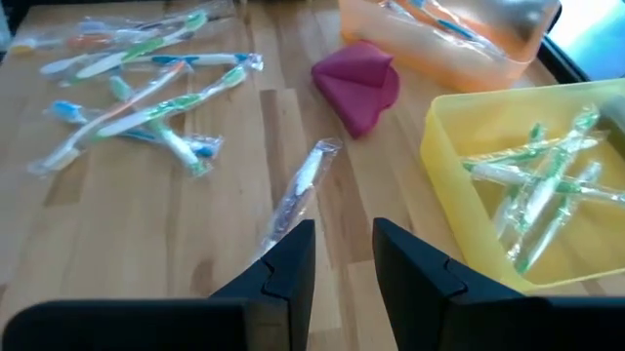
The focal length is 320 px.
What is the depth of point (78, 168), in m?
0.317
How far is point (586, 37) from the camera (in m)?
1.897
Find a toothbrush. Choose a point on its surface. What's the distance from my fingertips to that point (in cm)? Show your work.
Where the fingertips would meet: at (349, 228), depth ≈ 10.9 cm
Toothbrush: at (65, 152), depth ≈ 31.6 cm
Forward = object depth - fingertip depth = 31.6 - 10.9 = 20.7 cm
Right of the fingertips ≈ -26.7 cm
Down from the fingertips ≈ -4.1 cm
Total distance = sqrt(forward^2 + right^2 + down^2) = sqrt(20.7^2 + (-26.7)^2 + (-4.1)^2) = 34.0 cm
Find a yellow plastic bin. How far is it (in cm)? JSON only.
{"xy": [479, 123], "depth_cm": 34.2}
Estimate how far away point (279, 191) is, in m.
0.316
